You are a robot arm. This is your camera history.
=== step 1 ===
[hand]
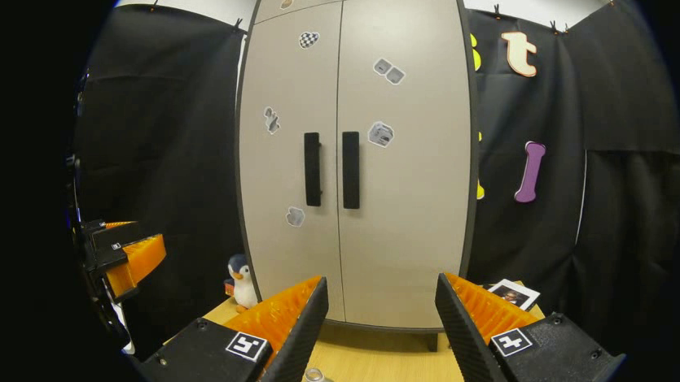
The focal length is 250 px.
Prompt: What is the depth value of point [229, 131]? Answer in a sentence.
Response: Seen from the camera, point [229, 131] lies at a depth of 1052 mm.

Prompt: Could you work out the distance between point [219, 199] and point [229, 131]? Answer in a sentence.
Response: Point [219, 199] and point [229, 131] are 362 mm apart.

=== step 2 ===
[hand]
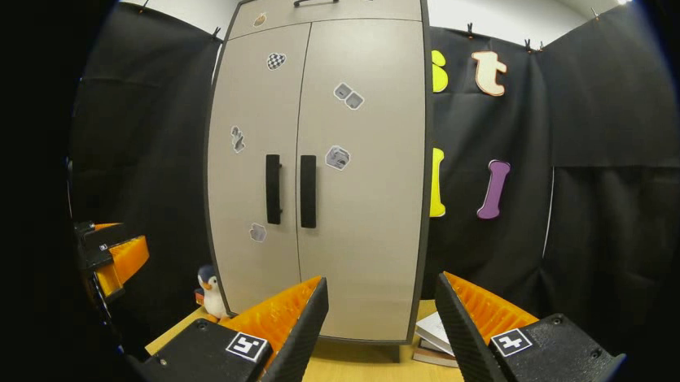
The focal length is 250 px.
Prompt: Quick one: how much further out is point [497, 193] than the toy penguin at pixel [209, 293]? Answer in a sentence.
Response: With the toy penguin at pixel [209, 293] set to zero depth, point [497, 193] sits at 326 mm.

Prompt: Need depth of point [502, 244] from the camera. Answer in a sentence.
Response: The depth of point [502, 244] is 968 mm.

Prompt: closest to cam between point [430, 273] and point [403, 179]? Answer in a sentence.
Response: Of point [403, 179] and point [430, 273], the one nearer the lens is point [403, 179].

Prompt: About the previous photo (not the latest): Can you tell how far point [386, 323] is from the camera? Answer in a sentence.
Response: Point [386, 323] sits 483 mm from the camera.

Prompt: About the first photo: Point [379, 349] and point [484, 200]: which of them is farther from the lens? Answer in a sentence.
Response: Out of point [379, 349] and point [484, 200], the one further from the camera is point [484, 200].

